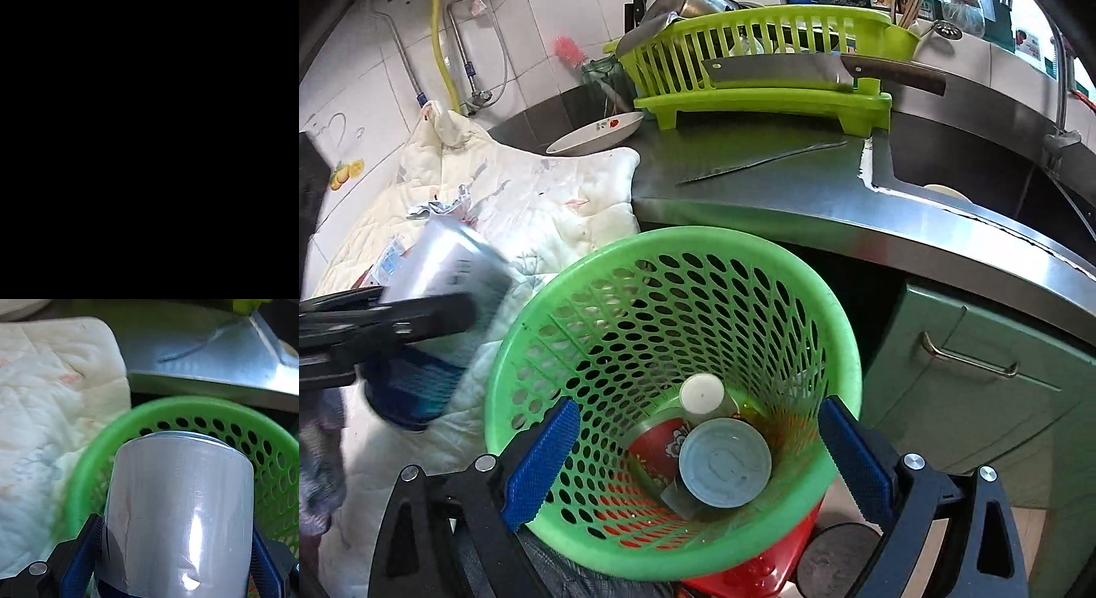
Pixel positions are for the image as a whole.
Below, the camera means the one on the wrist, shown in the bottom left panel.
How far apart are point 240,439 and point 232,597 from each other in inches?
9.94

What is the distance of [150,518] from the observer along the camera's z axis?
88 mm

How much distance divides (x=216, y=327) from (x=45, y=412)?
0.291 meters

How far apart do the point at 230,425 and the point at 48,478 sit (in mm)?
215

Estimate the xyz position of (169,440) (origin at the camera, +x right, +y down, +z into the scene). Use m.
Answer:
(0.008, -0.003, 0.099)

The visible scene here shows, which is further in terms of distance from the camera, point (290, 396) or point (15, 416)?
point (290, 396)

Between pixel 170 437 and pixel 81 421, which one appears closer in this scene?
pixel 170 437

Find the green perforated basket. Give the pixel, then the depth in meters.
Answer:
[293, 475], 0.270 meters

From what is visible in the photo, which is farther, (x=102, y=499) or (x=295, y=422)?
(x=295, y=422)

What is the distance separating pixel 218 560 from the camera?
3.20 inches

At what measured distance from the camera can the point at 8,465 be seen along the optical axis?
0.172 metres

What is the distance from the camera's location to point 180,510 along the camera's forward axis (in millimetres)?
87

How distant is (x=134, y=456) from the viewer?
0.339 feet

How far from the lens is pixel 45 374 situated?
229 millimetres

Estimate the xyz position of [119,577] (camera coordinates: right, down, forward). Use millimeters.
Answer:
(-12, 47, 85)

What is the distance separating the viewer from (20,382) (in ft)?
0.720

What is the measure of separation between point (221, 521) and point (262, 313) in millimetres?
736

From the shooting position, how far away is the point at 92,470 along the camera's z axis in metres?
0.225
